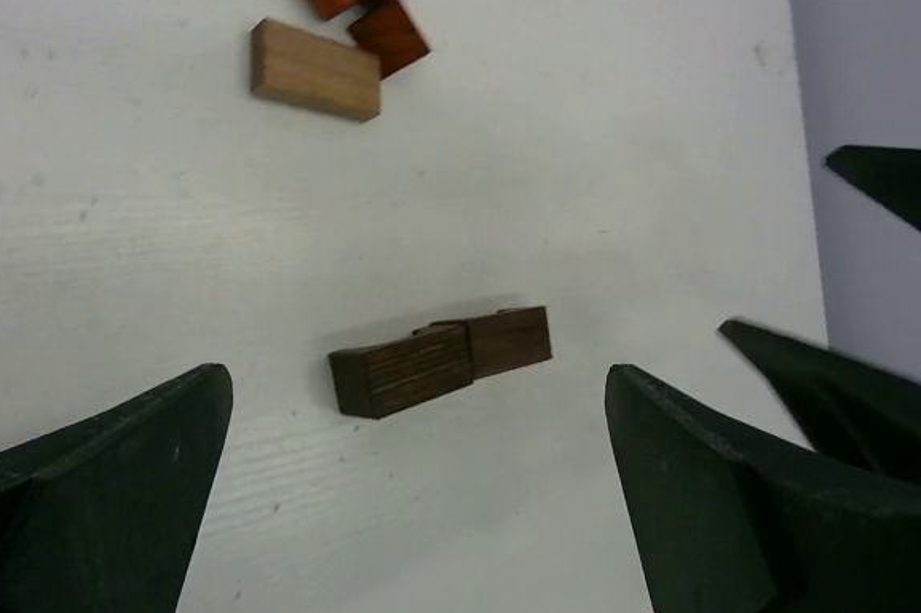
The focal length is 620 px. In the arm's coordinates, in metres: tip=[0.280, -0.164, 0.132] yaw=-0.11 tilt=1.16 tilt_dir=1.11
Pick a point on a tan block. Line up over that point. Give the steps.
Tan block: at (316, 71)
Where the gripper would land: (212, 413)
Gap right in the image ≈ 0.027 m
Gap up in the image ≈ 0.151 m
Image right, in the arm's axes = (cos(yaw), sin(yaw)) = (cos(-0.11), sin(-0.11)) = (0.994, -0.110)
Image up, in the arm's axes = (-sin(yaw), cos(yaw)) = (0.110, 0.994)
Move = gap right · image right + gap up · image up = 0.027 · (0.994, -0.110) + 0.151 · (0.110, 0.994) = (0.043, 0.147) m
Target = tip + move = (0.280, -0.164) + (0.043, 0.147) = (0.323, -0.017) m
Distance to move = √(0.043² + 0.147²) = 0.153 m
Already lined up (within 0.02 m)? 0.153 ≥ 0.02, so no
